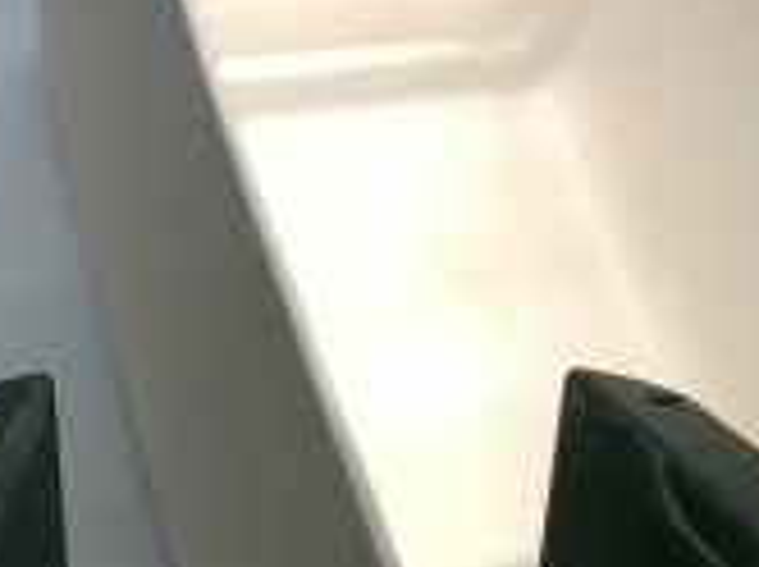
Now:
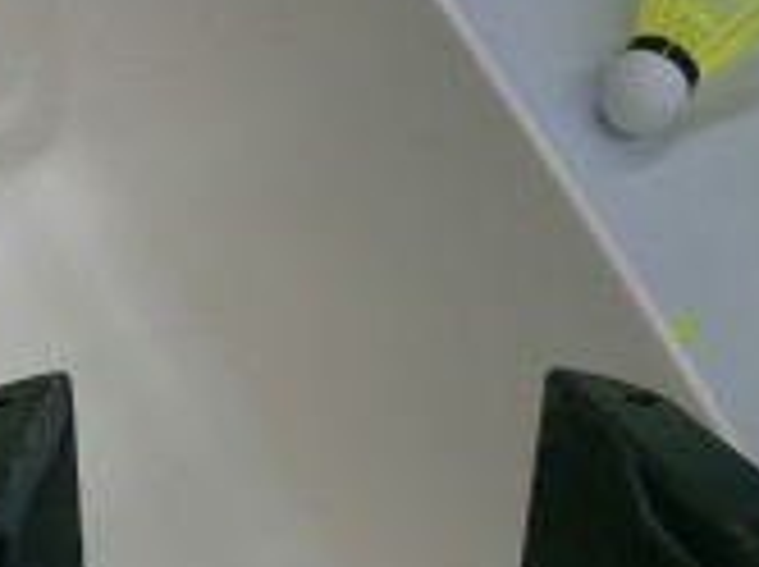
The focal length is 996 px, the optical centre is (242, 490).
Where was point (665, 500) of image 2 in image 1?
on the gripper
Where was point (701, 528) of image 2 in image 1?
on the gripper
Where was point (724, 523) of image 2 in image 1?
on the gripper
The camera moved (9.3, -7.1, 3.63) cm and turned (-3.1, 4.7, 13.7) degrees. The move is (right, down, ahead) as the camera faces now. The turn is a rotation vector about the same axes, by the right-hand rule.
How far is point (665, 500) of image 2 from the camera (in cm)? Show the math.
Same point in image 1: it moves with the camera, so can't triangulate
Depth by eye ≈ 8.7 cm
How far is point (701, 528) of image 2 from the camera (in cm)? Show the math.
Same point in image 1: it moves with the camera, so can't triangulate
Depth by eye ≈ 8.1 cm
